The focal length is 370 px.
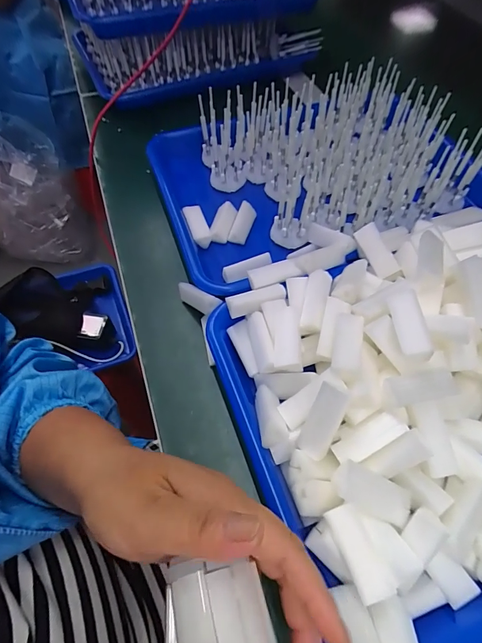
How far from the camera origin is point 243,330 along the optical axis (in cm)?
29.3

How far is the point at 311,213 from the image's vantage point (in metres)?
0.365

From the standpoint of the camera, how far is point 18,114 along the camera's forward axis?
1.045 meters

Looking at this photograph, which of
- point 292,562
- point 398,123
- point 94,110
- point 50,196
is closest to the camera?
point 292,562

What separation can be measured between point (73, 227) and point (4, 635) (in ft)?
3.882

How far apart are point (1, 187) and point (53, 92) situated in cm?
31.4

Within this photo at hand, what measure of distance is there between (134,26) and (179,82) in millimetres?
77

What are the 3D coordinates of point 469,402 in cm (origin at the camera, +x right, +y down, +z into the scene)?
(16.2, 5.8, 26.1)

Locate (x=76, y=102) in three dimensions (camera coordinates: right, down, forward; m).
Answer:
(-0.445, -0.593, 0.997)

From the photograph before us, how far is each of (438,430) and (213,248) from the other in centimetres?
25.0

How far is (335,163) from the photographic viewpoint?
0.386m

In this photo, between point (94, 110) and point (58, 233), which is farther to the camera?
point (58, 233)

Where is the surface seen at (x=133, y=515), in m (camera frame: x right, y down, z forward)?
(-0.047, 0.085, 0.162)

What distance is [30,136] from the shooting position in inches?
41.85

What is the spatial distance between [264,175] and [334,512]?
1.120 ft

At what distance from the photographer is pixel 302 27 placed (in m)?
0.565

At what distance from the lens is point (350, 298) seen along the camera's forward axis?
0.273 metres

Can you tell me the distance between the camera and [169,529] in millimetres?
153

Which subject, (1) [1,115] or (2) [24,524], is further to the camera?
(1) [1,115]

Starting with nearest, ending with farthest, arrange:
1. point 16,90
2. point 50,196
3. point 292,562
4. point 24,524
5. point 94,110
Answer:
point 292,562
point 24,524
point 94,110
point 16,90
point 50,196

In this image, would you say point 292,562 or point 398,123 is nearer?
point 292,562

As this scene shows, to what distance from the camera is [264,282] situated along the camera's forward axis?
30.1 centimetres

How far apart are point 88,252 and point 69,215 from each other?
0.415 feet
